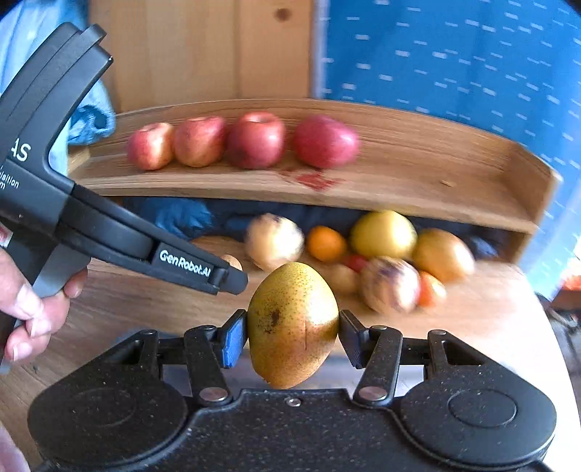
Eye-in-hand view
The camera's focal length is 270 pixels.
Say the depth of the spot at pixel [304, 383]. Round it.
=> 18 cm
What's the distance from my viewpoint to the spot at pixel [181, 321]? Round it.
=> 22 cm
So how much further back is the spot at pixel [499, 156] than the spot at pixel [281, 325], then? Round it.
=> 16 cm
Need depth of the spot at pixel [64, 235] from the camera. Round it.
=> 7 cm
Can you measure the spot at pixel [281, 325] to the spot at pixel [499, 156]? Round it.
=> 38 cm
